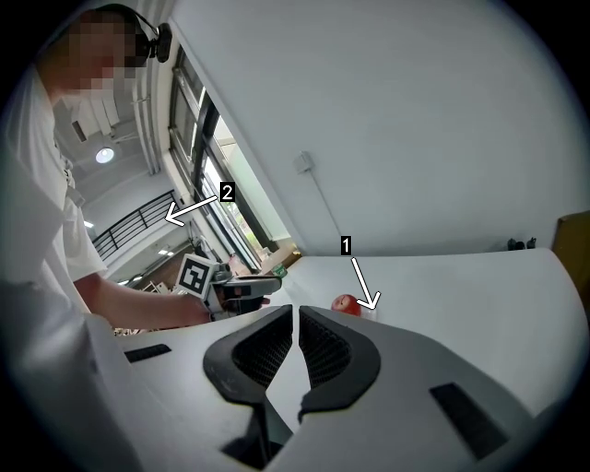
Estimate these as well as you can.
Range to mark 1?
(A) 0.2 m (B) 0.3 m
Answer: B
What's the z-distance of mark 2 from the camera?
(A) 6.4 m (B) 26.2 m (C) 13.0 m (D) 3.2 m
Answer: D
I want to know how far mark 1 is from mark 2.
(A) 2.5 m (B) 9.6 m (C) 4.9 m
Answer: C
